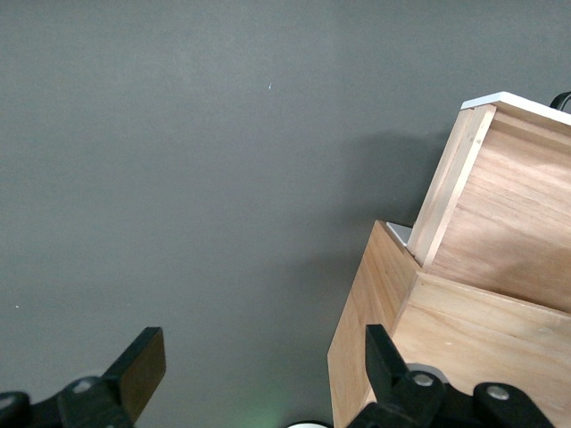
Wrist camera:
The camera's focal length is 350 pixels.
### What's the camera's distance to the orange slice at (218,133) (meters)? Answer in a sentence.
I don't see any orange slice in this image.

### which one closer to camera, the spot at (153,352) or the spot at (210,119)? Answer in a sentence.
From the camera's viewpoint, the closer of the spot at (153,352) and the spot at (210,119) is the spot at (153,352).

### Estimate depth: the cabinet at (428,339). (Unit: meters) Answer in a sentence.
From the lens, the cabinet at (428,339) is about 0.348 metres away.

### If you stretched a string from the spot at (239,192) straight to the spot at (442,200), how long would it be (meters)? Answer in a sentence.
Taking depth into account, the spot at (239,192) and the spot at (442,200) are 0.294 metres apart.

